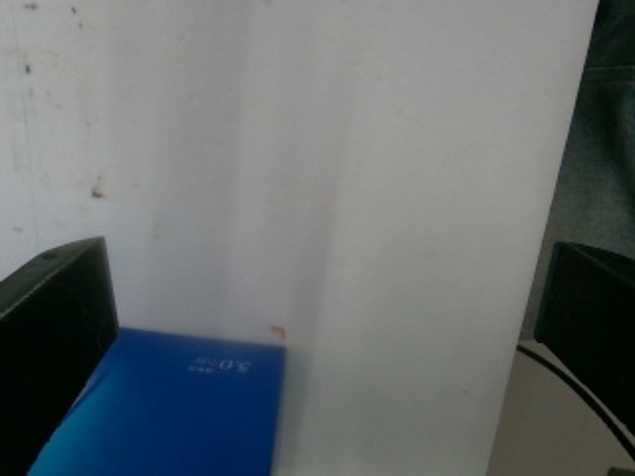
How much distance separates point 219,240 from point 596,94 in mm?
307

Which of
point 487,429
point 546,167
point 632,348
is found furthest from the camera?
point 487,429

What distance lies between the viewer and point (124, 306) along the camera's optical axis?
0.855 feet

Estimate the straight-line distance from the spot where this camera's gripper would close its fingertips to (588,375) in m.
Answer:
0.061

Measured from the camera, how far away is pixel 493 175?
24.2 centimetres

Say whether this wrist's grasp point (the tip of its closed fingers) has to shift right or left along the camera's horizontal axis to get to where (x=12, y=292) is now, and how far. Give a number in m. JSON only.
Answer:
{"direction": "left", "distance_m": 0.051}

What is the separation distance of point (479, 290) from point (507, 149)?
0.267ft

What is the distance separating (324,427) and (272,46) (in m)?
0.235

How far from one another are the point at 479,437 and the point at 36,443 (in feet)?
0.932

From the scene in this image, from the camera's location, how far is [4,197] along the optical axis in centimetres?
24.2

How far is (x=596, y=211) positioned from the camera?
357 mm

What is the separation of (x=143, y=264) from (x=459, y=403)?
216 mm

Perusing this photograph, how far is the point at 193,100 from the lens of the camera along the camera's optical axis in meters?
0.229

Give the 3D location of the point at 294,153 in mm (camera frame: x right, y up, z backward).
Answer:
(-13, 46, -237)

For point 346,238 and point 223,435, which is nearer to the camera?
point 223,435

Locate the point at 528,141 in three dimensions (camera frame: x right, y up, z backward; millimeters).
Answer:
(111, 51, -237)

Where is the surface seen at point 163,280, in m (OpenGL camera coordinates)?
(-0.094, -0.026, -0.257)

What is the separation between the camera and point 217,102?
0.229m

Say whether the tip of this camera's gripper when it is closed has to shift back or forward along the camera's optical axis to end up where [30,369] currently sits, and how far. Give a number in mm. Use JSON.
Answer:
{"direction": "back", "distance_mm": 47}

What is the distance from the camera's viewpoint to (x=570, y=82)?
229 mm

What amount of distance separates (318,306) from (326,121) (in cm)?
10.8

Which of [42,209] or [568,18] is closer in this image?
[568,18]

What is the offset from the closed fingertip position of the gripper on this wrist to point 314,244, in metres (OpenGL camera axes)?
(-0.002, 0.004, -0.138)

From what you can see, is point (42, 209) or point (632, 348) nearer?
point (632, 348)

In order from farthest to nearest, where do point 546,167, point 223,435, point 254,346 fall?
1. point 254,346
2. point 546,167
3. point 223,435

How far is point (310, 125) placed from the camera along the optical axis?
23.3cm

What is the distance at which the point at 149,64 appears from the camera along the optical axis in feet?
0.733
